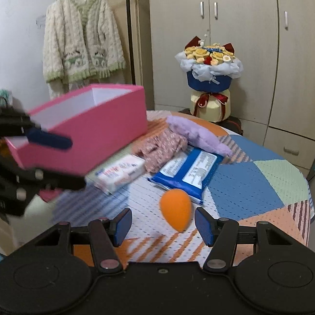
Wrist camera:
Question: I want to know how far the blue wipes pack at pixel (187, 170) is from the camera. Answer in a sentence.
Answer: The camera is separated from the blue wipes pack at pixel (187, 170) by 27.2 centimeters.

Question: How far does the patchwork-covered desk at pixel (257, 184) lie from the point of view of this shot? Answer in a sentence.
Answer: The range from the camera to the patchwork-covered desk at pixel (257, 184) is 27.3 centimeters.

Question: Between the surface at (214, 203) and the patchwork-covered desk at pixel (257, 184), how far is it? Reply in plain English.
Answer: Straight-line distance, the patchwork-covered desk at pixel (257, 184) to the surface at (214, 203): 9.6 centimeters.

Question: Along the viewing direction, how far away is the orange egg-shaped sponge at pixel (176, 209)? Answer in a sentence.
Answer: In camera coordinates, the orange egg-shaped sponge at pixel (176, 209) has a depth of 20.5 centimeters.

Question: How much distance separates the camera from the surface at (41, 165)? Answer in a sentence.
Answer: From where the picture was taken, the surface at (41, 165) is about 23.1 centimeters away.

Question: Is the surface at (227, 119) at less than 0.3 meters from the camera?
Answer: no

